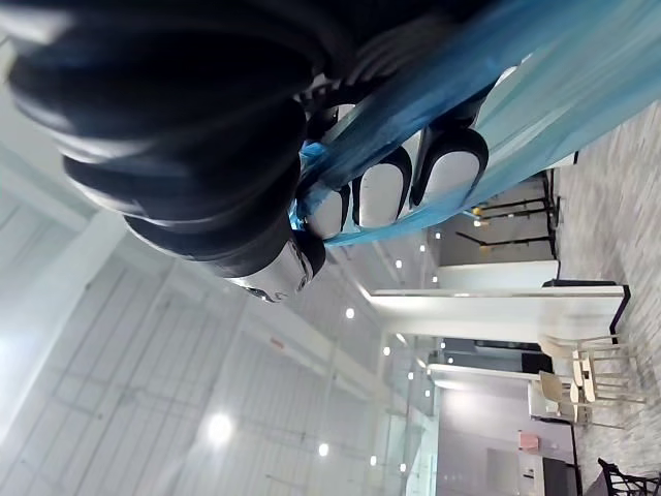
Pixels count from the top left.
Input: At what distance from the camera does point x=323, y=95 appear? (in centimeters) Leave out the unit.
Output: 7.0
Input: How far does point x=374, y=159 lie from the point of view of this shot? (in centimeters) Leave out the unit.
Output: 9.3
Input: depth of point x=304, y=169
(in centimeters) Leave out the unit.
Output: 10.1
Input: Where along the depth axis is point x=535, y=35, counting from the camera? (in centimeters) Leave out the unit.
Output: 6.7
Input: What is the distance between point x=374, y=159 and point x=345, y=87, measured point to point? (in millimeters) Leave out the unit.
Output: 26
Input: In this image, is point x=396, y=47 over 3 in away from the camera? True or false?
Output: False.
